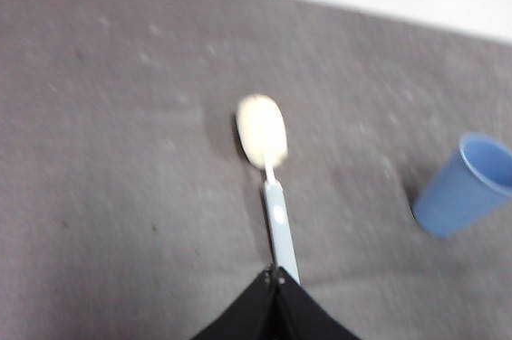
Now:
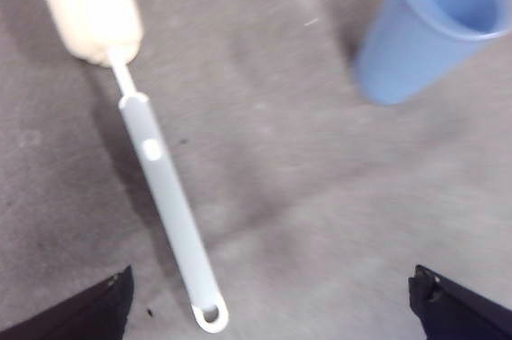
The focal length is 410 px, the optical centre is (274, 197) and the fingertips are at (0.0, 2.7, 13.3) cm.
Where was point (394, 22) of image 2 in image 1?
[448, 176]
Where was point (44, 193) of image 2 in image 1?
[207, 226]
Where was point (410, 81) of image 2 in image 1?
[455, 218]
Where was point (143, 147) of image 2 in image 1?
[274, 213]
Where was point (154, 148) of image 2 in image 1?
[280, 215]
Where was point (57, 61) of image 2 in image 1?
[229, 158]
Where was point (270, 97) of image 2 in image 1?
[354, 209]
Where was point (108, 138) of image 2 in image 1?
[249, 206]
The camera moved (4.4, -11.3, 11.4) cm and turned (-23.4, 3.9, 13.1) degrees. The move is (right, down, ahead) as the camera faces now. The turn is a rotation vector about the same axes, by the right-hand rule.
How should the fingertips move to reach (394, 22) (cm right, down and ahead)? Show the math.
Match in image 1: (448, 176)
Lens distortion: small
Without the rotation = (448, 176) rotated by (23.4, -3.9, -13.1) degrees = (406, -44)
Disparity in y = -44 − 22 = -66 px
Pixels from centre = -44 − 197 = -241 px
Depth = (focal length × move down − pixels from centre × move ahead) / disparity = (410 × (-11.3) − (-241) × 11.4) / (-66) = (-4633 − (-2747.4)) / (-66) = -1885.6 / (-66) = 28.6 cm
Right of the camera = (x − centre x) × depth / focal length = (394 − 274) × 28.6 / 410 = 8.4 cm
Down from the camera = (y − centre y) × depth / focal length = (22 − 197) × 28.6 / 410 = -12.2 cm
Offset = (right, down, depth) − fingertips = (8.4, -12.2, 28.6) − (0.0, 2.7, 13.3) = (8.4, -14.9, 15.3) cm
Between the fingers? no
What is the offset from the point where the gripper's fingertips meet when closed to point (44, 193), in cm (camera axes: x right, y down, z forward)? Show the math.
Match in image 1: (207, 226)
Lens distortion: small
Without the rotation = (207, 226) rotated by (23.4, -3.9, -13.1) degrees = (163, 73)
Disparity in y = 73 − 193 = -120 px
Pixels from centre = 73 − 197 = -124 px
Depth = (focal length × move down − pixels from centre × move ahead) / disparity = (410 × (-11.3) − (-124) × 11.4) / (-120) = (-4633 − (-1413.6)) / (-120) = -3219.4 / (-120) = 26.8 cm
Right of the camera = (x − centre x) × depth / focal length = (44 − 274) × 26.8 / 410 = -15.0 cm
Down from the camera = (y − centre y) × depth / focal length = (193 − 197) × 26.8 / 410 = -0.3 cm
Offset = (right, down, depth) − fingertips = (-15.0, -0.3, 26.8) − (0.0, 2.7, 13.3) = (-15.0, -3.0, 13.5) cm
Between the fingers? no
